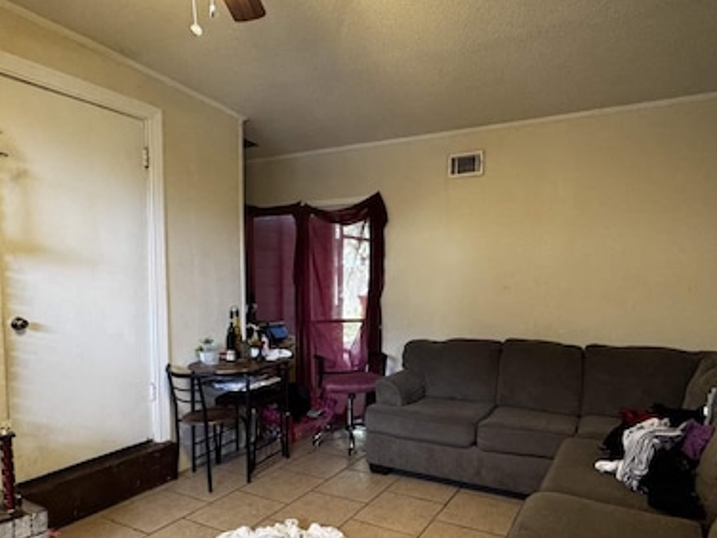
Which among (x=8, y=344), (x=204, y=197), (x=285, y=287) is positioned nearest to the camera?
(x=8, y=344)

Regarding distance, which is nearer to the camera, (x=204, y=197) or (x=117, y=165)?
(x=117, y=165)

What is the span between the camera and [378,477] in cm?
320

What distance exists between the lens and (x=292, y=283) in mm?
4601

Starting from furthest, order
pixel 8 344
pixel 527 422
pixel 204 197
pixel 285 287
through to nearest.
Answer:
pixel 285 287 → pixel 204 197 → pixel 527 422 → pixel 8 344

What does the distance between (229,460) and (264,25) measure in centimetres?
281

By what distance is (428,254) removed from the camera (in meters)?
4.17

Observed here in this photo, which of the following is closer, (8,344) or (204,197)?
(8,344)

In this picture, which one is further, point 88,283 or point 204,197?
point 204,197

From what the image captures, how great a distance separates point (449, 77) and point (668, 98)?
154 centimetres

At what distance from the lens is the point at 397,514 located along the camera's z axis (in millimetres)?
2670

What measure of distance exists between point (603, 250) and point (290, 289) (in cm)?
269

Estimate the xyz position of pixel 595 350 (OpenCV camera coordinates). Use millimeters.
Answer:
(1654, 572, 3275)

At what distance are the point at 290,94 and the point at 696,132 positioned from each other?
271 centimetres

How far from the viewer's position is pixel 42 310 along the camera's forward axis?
2.61m

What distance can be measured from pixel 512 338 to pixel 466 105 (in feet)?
5.77

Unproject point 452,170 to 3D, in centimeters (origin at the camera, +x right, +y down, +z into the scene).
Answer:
(79, -78, 408)

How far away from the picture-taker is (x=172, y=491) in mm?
2984

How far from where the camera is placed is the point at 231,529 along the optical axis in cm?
251

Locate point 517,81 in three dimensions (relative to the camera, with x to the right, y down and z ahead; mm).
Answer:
(999, -1144, 3114)

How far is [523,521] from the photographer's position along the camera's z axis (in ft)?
5.48

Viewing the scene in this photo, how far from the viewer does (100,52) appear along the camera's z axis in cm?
292

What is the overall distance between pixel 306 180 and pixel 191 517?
10.2ft
